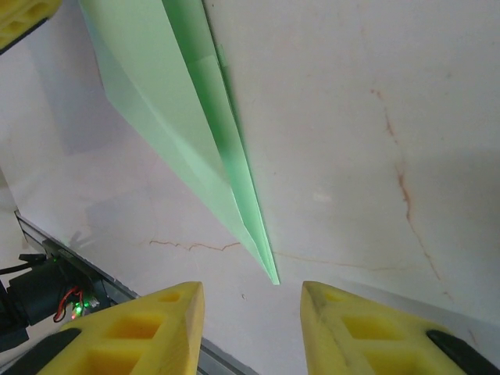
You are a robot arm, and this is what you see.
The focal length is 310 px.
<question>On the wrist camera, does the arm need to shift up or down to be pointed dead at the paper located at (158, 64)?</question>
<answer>Up.</answer>
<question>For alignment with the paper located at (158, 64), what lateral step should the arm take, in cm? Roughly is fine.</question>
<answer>Left by 4 centimetres.</answer>
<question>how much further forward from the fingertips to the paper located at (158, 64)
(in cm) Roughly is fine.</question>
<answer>8 centimetres.</answer>
